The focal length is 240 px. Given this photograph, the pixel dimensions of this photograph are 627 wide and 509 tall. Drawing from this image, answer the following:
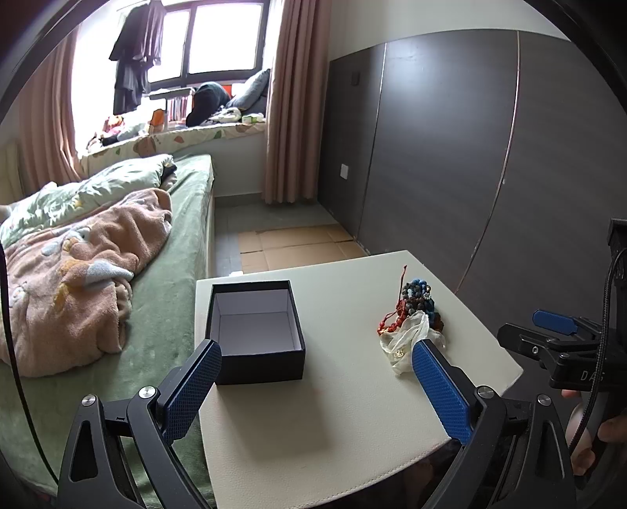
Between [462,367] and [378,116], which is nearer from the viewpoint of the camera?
[462,367]

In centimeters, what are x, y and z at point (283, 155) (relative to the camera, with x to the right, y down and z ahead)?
(-21.5, -79.5, 149.8)

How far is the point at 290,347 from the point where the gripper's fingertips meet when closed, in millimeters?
176

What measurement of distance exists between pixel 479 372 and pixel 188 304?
44.5 cm

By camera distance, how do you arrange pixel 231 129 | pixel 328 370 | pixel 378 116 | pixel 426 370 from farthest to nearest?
pixel 231 129 → pixel 378 116 → pixel 328 370 → pixel 426 370

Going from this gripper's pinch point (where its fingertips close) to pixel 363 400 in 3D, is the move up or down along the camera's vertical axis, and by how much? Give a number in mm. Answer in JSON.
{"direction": "down", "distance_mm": 109}

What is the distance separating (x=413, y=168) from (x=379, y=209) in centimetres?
31.9

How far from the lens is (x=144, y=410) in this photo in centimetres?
5.3

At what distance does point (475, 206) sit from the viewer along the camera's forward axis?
24.91 inches

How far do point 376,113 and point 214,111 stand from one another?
133.9 centimetres

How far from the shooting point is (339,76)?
120.3 cm

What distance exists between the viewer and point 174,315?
312 millimetres

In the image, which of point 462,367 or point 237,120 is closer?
point 462,367

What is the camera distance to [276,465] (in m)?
0.173

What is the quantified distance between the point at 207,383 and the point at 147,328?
0.275m

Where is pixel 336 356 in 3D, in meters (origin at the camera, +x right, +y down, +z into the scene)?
(0.027, 0.105, 0.290)

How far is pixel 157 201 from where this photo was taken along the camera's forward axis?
558 millimetres

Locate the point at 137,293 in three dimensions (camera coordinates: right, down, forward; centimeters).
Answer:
(-30.4, 3.7, 33.0)

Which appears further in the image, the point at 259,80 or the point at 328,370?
the point at 259,80

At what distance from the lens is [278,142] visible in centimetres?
142.8

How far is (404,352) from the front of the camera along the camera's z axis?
0.901 feet

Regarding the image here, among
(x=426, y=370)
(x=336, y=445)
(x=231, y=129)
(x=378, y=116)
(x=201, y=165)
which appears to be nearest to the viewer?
(x=426, y=370)

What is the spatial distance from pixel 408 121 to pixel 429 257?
581 mm

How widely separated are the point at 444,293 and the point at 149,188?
31.78 inches

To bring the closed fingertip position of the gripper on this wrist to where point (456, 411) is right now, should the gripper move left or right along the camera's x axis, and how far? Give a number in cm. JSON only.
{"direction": "right", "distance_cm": 4.9}

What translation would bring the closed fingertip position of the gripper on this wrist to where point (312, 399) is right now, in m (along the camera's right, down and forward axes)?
(-0.003, 0.104, 0.108)

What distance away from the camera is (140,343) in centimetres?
25.8
